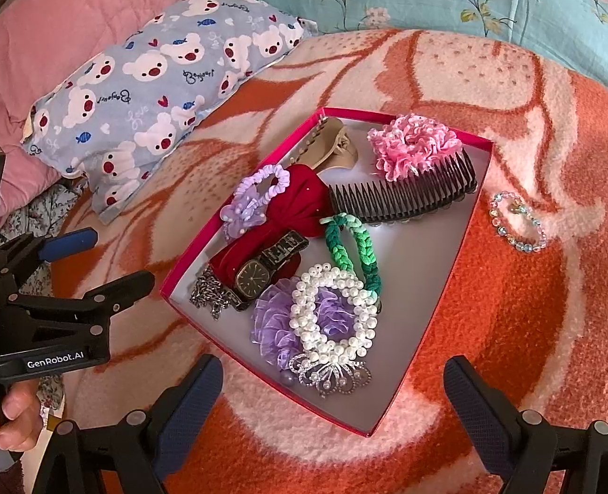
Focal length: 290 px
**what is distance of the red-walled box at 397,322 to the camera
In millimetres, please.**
192 millimetres

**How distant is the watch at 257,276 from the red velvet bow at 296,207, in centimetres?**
7.5 centimetres

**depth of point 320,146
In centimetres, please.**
28.7 centimetres

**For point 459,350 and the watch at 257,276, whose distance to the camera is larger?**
the watch at 257,276

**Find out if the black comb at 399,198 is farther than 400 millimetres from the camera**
no

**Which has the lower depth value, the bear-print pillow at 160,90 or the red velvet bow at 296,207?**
the red velvet bow

